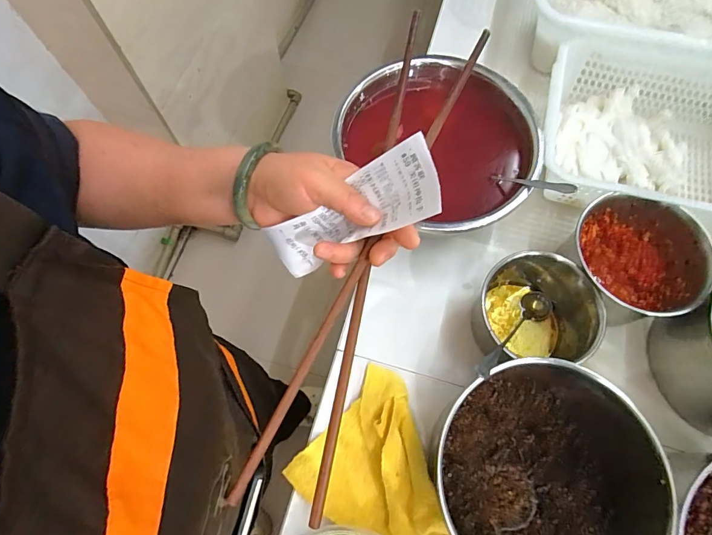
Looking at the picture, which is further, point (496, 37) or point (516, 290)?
point (496, 37)

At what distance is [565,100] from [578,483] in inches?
22.39

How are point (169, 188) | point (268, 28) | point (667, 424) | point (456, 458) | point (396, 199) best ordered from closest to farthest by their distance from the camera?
point (396, 199) < point (169, 188) < point (456, 458) < point (667, 424) < point (268, 28)

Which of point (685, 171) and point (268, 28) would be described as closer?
point (685, 171)

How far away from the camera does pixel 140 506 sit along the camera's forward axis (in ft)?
0.654

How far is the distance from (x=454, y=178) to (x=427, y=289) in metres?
0.180

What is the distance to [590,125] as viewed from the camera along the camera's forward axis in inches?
25.00

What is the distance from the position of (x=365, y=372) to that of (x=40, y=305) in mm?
403

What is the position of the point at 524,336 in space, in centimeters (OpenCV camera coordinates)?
(22.5, 9.2, 54.7)

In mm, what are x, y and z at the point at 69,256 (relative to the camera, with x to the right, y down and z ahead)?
(-133, -5, 193)

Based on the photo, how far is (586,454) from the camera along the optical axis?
18.65 inches

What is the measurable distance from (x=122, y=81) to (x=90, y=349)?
0.789 m

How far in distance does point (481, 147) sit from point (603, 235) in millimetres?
215

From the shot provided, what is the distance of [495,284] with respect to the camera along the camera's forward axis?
0.563 metres

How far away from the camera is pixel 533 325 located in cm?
55.2

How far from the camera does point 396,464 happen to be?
460 millimetres

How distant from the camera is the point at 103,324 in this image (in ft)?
0.676

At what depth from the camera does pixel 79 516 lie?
0.568 feet

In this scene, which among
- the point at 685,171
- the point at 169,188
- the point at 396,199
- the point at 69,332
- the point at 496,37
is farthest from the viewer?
the point at 496,37

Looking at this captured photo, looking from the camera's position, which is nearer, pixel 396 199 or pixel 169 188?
pixel 396 199

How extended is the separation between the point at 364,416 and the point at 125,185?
0.359 m

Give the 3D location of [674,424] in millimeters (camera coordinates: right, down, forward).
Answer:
(401, 197, 514)

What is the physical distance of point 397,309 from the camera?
572 mm
